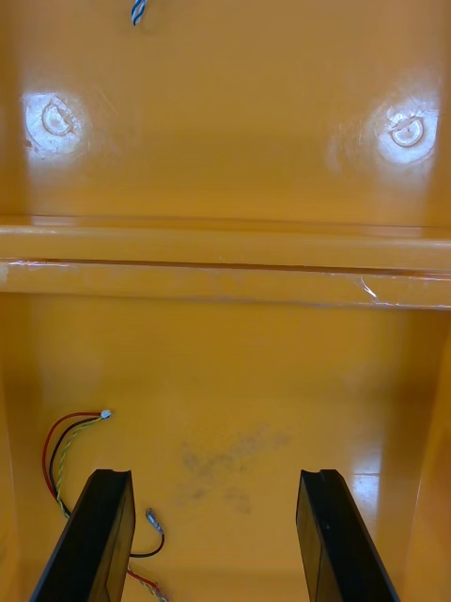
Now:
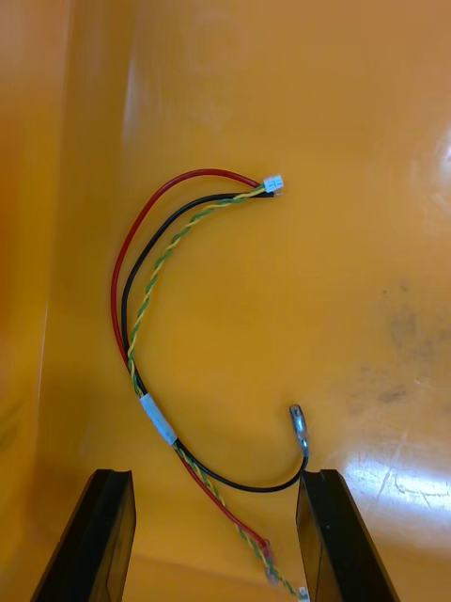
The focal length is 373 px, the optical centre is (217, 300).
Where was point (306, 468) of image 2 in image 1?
[167, 539]
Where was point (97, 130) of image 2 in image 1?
[19, 402]
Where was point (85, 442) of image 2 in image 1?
[46, 548]
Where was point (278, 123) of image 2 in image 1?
[101, 387]
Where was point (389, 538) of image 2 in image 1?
[224, 568]
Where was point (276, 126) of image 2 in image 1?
[101, 388]
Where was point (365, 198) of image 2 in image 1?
[151, 410]
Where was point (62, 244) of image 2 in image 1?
[13, 453]
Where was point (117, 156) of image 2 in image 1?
[31, 412]
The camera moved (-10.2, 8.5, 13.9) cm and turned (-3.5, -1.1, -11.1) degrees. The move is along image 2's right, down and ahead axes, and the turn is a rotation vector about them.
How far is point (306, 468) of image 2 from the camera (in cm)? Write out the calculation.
Match in image 1: (167, 539)
Lens distortion: small
Corrected for the turn = (167, 539) rotated by (3.5, 1.1, 11.1) degrees = (135, 495)
Shift in x = 135 - 306 = -171 px
Pixels from centre = 135 - 217 = -82 px
Depth = (focal length · move right - pixels from centre · move ahead) / shift = (373 · (-10.2) - (-82) · 13.9) / (-171) = (-3804.6 - (-1139.8)) / (-171) = -2664.8 / (-171) = 15.6 cm
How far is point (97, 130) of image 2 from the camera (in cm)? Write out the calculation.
Match in image 1: (19, 402)
Lens distortion: small
Corrected for the turn = (19, 402) rotated by (3.5, 1.1, 11.1) degrees = (17, 339)
Shift in y = 339 - 130 = 209 px
Pixels from centre = 339 - 300 = 39 px
Depth = (focal length · move down - pixels from centre · move ahead) / shift = (373 · 8.5 - 39 · 13.9) / 209 = (3170.5 - 542.1) / 209 = 2628.4 / 209 = 12.6 cm
